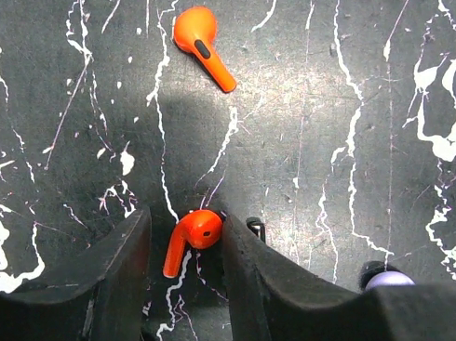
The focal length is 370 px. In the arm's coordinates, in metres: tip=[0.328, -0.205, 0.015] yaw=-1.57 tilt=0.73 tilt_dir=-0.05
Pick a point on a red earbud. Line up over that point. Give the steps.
Red earbud: pixel (199, 228)
Spot straight below the gripper: (185, 221)
Error right in the image ≈ 0.005 m
Error up in the image ≈ 0.000 m
Image right, in the arm's axes = (cos(yaw), sin(yaw)) = (cos(-1.57), sin(-1.57)) = (0.001, -1.000)
Image up, in the arm's axes = (-sin(yaw), cos(yaw)) = (1.000, 0.001)
Move = error right · image right + error up · image up = 0.005 · (0.001, -1.000) + 0.000 · (1.000, 0.001) = (0.000, -0.005) m
New position = tip + move = (0.328, -0.205) + (0.000, -0.005) = (0.328, -0.210) m
Distance to move = √(0.000² + (-0.005)²) = 0.005 m
Already lined up (within 0.02 m)? 0.005 < 0.02, so yes
